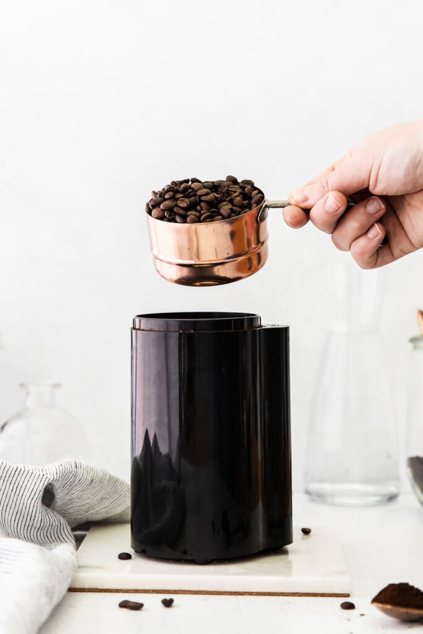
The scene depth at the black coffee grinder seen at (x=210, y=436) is 635 mm.
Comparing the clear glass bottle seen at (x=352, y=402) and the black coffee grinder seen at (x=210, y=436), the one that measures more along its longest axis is the clear glass bottle.
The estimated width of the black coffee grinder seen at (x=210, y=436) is 91 mm.
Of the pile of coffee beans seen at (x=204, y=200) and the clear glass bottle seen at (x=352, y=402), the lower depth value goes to the pile of coffee beans.
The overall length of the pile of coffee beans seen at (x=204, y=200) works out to 68 mm.
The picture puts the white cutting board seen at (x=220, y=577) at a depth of 617 mm.
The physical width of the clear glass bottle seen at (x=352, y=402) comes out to 62 mm.
